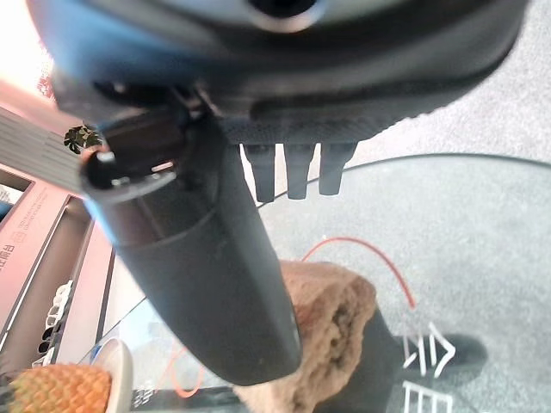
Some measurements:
1. Checking: how far is the point at (199, 313) from my camera right now? Answer in a sentence.
In camera coordinates, the point at (199, 313) has a depth of 6.3 centimetres.
2. distance camera the point at (230, 333)
Answer in a sentence.
Looking through the camera, the point at (230, 333) is about 6.8 centimetres away.
3. Which one is closer to the lens, the point at (300, 353) or the point at (5, 241), in this image? Answer in a sentence.
Depth-wise, of the point at (300, 353) and the point at (5, 241), the nearer is the point at (300, 353).
4. Can you tell how far the point at (245, 128) is from the camera? Answer in a sentence.
From the viewpoint of this photo, the point at (245, 128) is 6.4 centimetres away.
